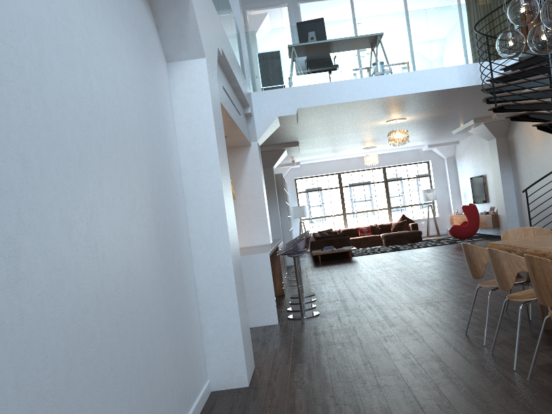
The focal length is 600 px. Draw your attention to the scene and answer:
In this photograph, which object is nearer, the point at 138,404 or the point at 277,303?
the point at 138,404

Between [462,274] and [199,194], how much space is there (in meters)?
6.00

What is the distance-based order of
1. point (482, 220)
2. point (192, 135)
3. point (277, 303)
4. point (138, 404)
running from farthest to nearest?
1. point (482, 220)
2. point (277, 303)
3. point (192, 135)
4. point (138, 404)

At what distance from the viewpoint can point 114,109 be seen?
311cm

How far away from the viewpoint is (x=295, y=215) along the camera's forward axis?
20.0 m

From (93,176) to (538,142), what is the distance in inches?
483

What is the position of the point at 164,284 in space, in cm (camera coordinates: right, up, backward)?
(-67, -47, -366)

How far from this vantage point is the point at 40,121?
2183 millimetres

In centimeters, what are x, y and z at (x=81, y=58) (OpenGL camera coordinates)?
(-86, 66, -272)

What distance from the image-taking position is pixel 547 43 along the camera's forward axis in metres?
4.26

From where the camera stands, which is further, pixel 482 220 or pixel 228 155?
pixel 482 220

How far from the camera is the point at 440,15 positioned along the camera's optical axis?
980 cm

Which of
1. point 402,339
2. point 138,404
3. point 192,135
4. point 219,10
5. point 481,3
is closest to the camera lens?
point 138,404

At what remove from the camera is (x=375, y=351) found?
5157 millimetres

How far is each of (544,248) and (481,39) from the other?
614 centimetres

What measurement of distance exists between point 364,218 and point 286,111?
11479mm

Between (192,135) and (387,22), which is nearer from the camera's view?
(192,135)

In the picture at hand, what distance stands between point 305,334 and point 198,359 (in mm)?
2131

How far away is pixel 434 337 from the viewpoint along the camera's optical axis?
17.6 feet

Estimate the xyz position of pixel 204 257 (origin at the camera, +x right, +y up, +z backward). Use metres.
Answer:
(-0.55, -0.39, -4.64)

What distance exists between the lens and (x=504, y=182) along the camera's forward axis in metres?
14.8

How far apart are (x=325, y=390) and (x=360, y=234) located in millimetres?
15168

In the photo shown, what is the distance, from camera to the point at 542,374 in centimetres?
389
